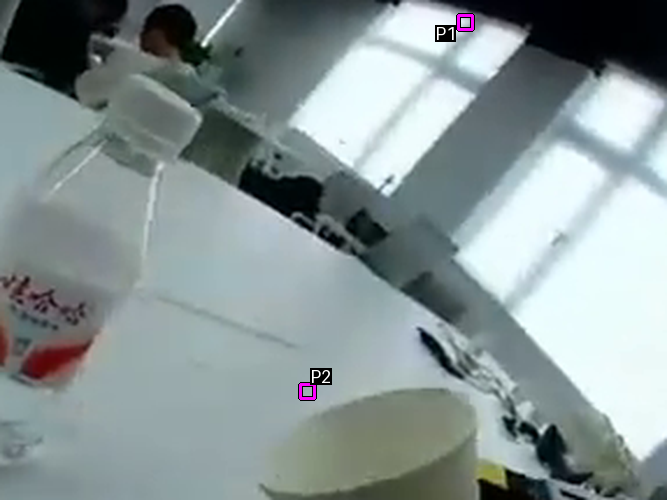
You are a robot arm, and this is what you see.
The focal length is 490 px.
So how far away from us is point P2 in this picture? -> Point P2 sits 48 cm from the camera.
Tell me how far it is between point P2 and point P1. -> Point P2 and point P1 sit about 417 cm from each other.
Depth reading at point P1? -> Seen from the camera, point P1 lies at a depth of 385 cm.
